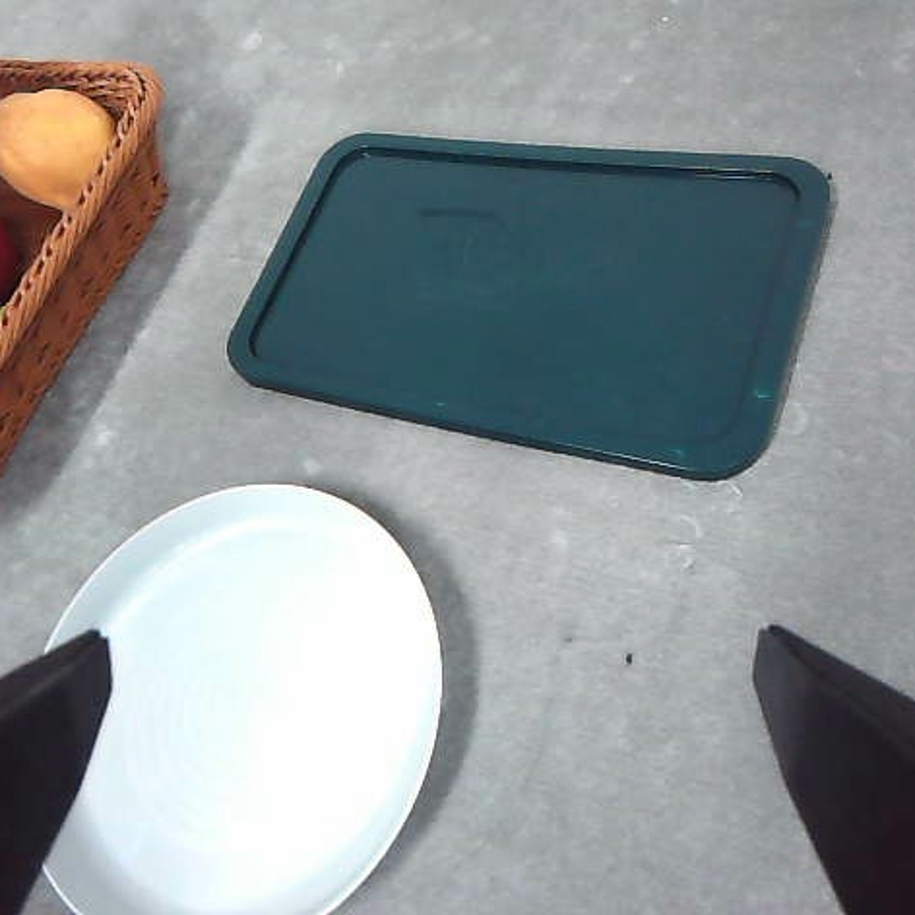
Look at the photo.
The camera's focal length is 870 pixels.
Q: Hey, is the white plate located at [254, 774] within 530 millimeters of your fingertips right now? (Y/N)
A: Y
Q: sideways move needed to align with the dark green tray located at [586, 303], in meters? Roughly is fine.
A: 0.07 meters right
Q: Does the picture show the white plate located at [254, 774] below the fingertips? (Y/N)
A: Y
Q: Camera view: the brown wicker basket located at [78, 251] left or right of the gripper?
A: left
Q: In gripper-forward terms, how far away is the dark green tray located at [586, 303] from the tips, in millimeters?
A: roughly 292 millimeters
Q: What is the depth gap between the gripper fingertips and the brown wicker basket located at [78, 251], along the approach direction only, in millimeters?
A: roughly 363 millimeters
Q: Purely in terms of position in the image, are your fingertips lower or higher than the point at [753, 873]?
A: higher
